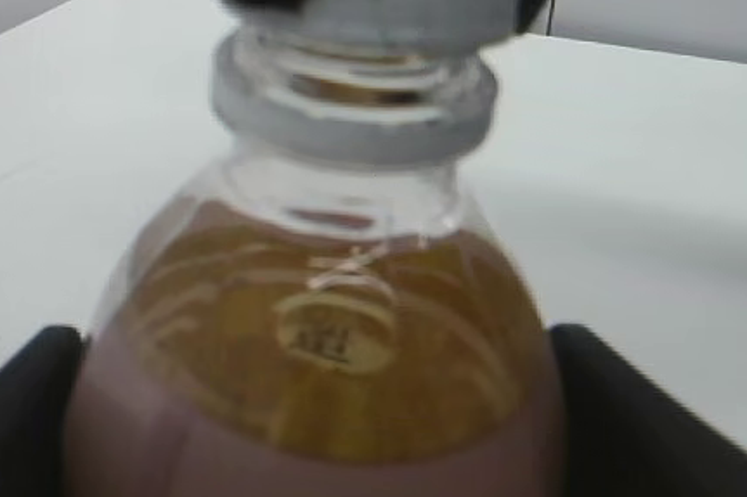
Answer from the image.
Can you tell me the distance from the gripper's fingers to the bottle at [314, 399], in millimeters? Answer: 34 millimeters.
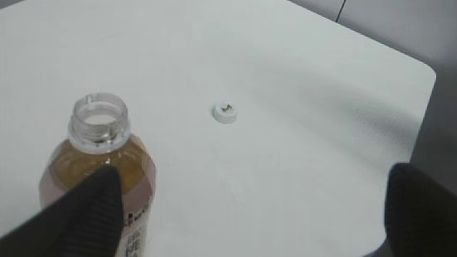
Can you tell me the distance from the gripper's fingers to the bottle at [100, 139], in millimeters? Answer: 112 millimeters.
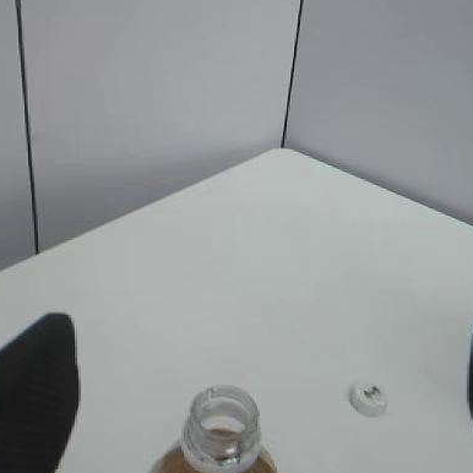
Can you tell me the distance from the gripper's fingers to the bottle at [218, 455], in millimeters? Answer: 121 millimeters.
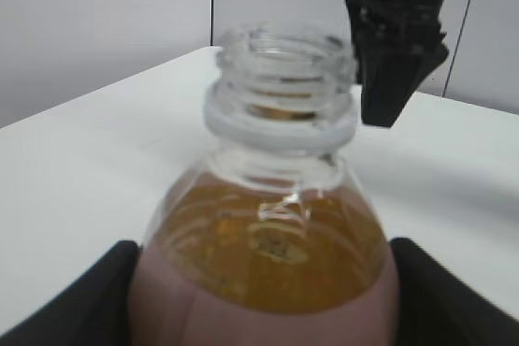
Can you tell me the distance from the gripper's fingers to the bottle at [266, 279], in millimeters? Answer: 30 millimeters.
